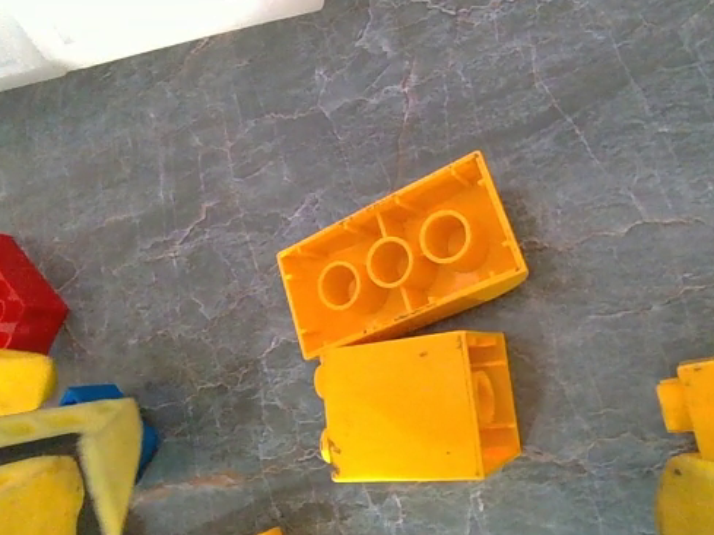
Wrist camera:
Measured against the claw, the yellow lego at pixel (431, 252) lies right.
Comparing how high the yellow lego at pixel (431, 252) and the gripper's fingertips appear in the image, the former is higher.
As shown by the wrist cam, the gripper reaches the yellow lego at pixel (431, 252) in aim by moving up.
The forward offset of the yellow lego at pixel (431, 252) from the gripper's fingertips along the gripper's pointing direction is 0.061 meters.
